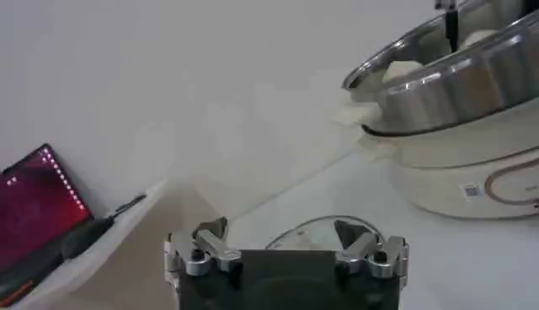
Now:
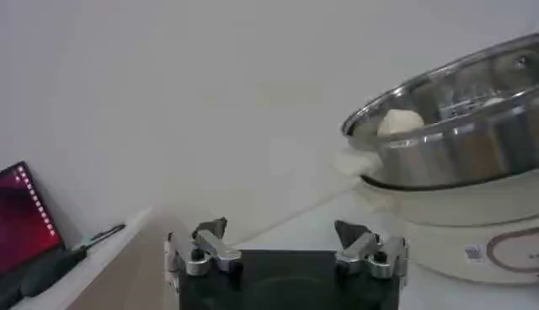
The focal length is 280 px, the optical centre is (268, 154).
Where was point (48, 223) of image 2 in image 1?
[77, 199]
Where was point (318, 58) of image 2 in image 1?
[320, 17]
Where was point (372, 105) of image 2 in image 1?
[374, 60]
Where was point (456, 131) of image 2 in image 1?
[453, 69]
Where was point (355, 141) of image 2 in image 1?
[356, 94]
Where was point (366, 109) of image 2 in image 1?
[368, 64]
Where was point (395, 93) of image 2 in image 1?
[397, 45]
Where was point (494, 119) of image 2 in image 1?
[491, 51]
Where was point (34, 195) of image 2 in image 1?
[60, 173]
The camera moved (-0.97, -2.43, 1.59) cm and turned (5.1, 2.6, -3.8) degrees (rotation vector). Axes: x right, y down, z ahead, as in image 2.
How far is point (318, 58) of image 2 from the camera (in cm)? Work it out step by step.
Match in image 1: (320, 17)
Lens distortion: small
Corrected for the turn = (320, 17) rotated by (-5.1, -2.6, 3.8) degrees = (313, 51)
Parallax in y = 51 − 58 = -7 px, too small to triangulate
Estimated depth ≈ 65.5 cm
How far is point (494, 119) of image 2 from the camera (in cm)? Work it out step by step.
Match in image 1: (491, 51)
Lens distortion: small
Corrected for the turn = (491, 51) rotated by (-5.1, -2.6, 3.8) degrees = (471, 95)
Parallax in y = 95 − 119 = -24 px
Pixels from centre = 95 − 154 = -59 px
Depth = (focal length × move down − pixels from centre × move ahead) / parallax = (280 × (-2.43) − (-59) × 1.59) / (-24) = (-680.4 − (-93.81)) / (-24) = -586.59 / (-24) = 24.4 cm
